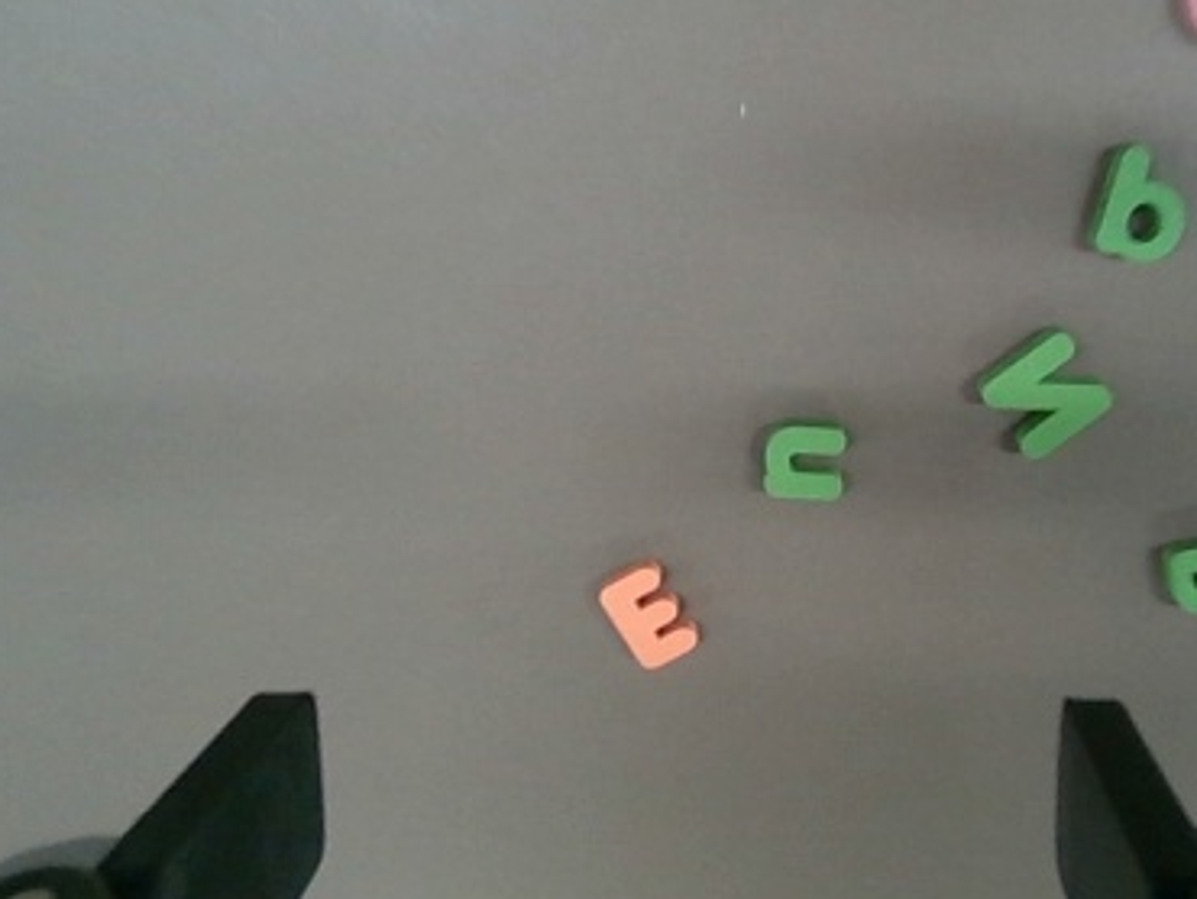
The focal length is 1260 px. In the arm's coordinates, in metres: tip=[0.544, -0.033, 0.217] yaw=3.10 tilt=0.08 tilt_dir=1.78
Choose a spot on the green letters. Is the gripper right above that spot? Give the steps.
Green letters: at (781, 476)
Going straight down, the gripper lands at: (719, 375)
Offset right in the picture: about 0.018 m
Offset up in the picture: about -0.030 m
Picture right, in the arm's axes = (cos(yaw), sin(yaw)) = (cos(3.10), sin(3.10)) = (-0.999, 0.042)
Picture up, in the arm's axes = (-sin(yaw), cos(yaw)) = (-0.042, -0.999)
Move = offset right * picture right + offset up * picture up = 0.018 * (-0.999, 0.042) + (-0.030) * (-0.042, -0.999) = (-0.017, 0.031) m
New position = tip + move = (0.544, -0.033) + (-0.017, 0.031) = (0.527, -0.002) m
Distance to move = sqrt((-0.017)^2 + 0.031^2) = 0.035 m
Lined up (within 0.02 m)? 0.035 >= 0.02, so no
